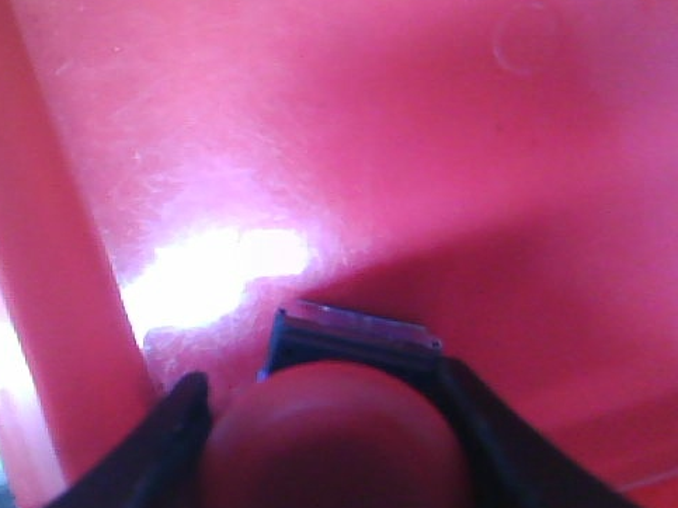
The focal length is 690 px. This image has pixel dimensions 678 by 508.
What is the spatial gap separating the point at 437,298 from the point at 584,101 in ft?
0.18

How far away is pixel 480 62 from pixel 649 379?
83 mm

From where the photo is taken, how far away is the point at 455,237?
16.2 cm

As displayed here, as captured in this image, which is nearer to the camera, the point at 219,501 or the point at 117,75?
the point at 219,501

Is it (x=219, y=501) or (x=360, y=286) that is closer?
(x=219, y=501)

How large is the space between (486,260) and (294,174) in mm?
49

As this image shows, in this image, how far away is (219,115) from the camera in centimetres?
16.0

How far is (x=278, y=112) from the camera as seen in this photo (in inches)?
6.30

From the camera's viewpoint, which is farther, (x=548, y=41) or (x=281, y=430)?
(x=548, y=41)

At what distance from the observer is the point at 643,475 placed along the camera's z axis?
0.17 meters

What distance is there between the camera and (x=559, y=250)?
0.533 feet

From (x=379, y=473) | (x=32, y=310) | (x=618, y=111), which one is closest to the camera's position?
(x=379, y=473)

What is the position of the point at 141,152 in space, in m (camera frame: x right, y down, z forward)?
(-0.047, -0.024, 0.161)

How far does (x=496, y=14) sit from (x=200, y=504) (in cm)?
12.4

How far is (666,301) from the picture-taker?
16.4 centimetres

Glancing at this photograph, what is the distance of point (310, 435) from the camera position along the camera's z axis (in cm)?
8.6

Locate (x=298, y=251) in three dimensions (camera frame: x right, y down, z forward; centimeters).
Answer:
(-1.0, -0.1, 16.2)

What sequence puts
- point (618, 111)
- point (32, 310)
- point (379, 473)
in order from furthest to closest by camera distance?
point (618, 111)
point (32, 310)
point (379, 473)

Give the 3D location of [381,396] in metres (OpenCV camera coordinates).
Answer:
(0.005, 0.018, 0.088)

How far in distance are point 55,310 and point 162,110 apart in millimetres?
52

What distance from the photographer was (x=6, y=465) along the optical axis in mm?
138

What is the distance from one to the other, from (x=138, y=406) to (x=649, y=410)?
0.12 meters

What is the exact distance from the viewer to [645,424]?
0.17 m
